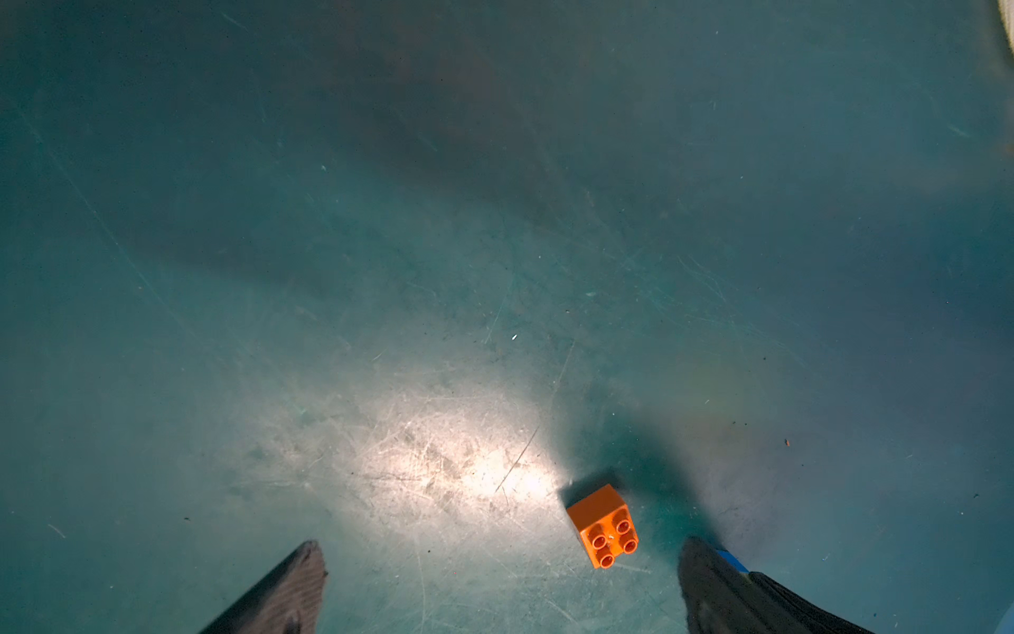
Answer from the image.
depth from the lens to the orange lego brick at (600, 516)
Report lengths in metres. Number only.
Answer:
0.205
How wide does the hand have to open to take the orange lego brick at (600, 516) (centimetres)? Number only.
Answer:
3.1
